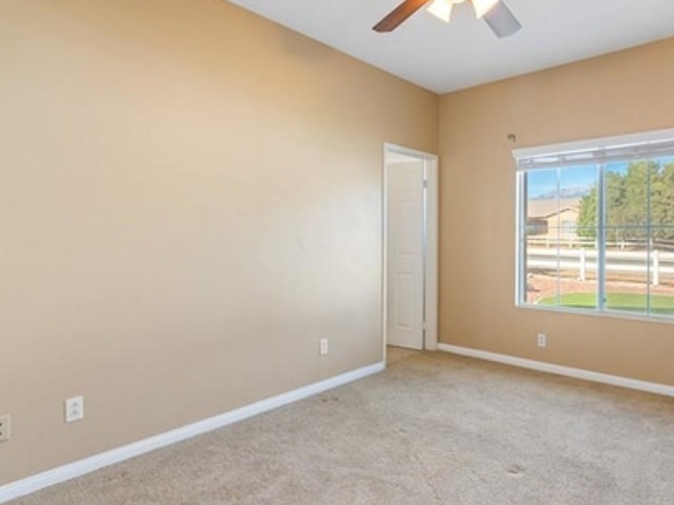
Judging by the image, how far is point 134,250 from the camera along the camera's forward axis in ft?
9.01

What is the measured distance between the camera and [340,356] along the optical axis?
152 inches

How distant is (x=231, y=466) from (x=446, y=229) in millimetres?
2990

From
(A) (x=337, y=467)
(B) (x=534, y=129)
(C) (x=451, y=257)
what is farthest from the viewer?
(C) (x=451, y=257)

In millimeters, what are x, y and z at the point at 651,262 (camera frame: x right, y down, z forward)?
(2476, 81, 3318)

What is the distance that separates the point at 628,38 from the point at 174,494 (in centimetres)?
408

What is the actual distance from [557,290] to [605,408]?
115 centimetres

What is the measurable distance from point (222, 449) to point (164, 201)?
1460 millimetres

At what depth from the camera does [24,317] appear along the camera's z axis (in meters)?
2.42

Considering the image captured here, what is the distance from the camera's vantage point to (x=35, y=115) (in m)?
2.39

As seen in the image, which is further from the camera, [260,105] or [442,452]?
[260,105]

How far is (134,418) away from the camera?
280 cm

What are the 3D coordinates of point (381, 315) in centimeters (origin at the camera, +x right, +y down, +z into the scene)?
(43, 56, 417)

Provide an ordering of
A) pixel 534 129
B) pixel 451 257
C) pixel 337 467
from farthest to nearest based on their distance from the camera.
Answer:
pixel 451 257 → pixel 534 129 → pixel 337 467

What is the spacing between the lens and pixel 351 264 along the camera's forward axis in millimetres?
3910

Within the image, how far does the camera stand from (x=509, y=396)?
3.38 meters

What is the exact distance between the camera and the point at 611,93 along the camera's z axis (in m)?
3.39

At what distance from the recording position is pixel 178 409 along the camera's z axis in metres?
2.97

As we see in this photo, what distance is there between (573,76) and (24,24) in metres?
3.73

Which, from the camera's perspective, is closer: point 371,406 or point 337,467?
point 337,467

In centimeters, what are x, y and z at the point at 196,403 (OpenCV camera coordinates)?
(-83, 91, 304)

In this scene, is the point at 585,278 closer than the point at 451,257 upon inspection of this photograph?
Yes

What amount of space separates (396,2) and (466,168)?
204cm
